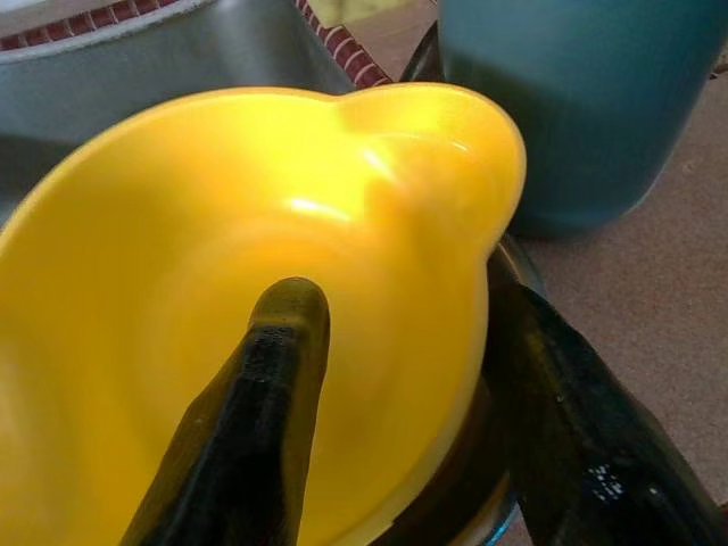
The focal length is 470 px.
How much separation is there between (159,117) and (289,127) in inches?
1.35

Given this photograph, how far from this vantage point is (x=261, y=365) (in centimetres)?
6.7

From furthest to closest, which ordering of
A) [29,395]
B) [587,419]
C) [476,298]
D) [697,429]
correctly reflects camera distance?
1. [697,429]
2. [29,395]
3. [476,298]
4. [587,419]

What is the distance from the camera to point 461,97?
0.11m

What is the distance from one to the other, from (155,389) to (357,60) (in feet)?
0.76

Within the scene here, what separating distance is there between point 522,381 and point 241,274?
0.10m

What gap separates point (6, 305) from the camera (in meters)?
0.11

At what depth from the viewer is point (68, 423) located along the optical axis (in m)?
0.11

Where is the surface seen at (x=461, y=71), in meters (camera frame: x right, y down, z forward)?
(0.028, -0.058, 0.133)

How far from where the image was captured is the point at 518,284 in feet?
0.30

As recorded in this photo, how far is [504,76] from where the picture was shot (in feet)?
0.40

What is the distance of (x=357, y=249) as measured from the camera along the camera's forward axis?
5.65 inches

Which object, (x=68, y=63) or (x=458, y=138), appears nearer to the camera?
(x=458, y=138)

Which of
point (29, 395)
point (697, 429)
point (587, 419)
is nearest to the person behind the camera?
point (587, 419)

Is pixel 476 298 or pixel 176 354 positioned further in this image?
pixel 176 354

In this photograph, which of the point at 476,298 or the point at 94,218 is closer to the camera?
the point at 476,298

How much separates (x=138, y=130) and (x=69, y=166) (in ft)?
0.06

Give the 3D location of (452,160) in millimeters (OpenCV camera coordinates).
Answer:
(22, -28, 120)

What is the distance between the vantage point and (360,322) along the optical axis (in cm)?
13.7

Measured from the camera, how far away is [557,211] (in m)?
0.15

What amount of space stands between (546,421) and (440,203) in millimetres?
69

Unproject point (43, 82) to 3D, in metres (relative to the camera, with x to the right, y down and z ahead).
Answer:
(-0.278, -0.160, 0.395)

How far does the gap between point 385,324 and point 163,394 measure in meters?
0.07
